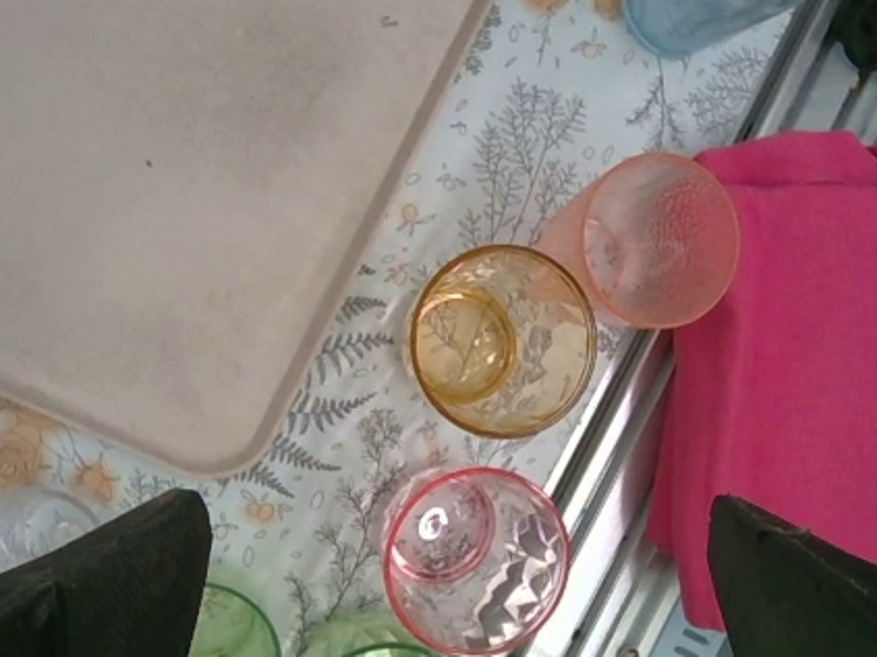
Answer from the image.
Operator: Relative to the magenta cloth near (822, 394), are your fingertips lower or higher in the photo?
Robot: lower
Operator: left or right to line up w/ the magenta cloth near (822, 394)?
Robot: right
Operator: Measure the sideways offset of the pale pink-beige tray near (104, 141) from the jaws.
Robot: left 17.0 centimeters
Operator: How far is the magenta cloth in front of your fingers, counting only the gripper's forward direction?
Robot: approximately 20.5 centimeters
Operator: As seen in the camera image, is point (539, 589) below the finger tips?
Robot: yes
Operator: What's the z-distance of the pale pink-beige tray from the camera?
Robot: approximately 38.8 centimeters
